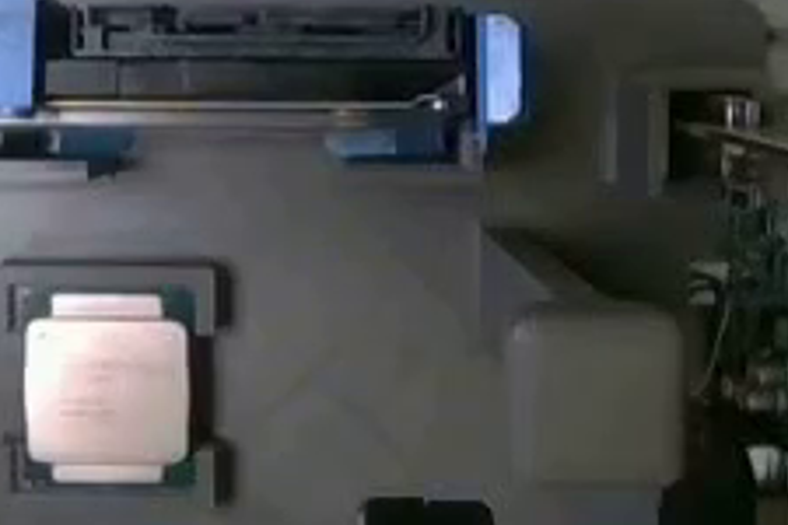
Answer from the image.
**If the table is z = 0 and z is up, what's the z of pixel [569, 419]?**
14.5 centimetres

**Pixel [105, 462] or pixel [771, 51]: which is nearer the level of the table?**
Pixel [771, 51]

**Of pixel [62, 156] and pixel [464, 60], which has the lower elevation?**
Pixel [62, 156]

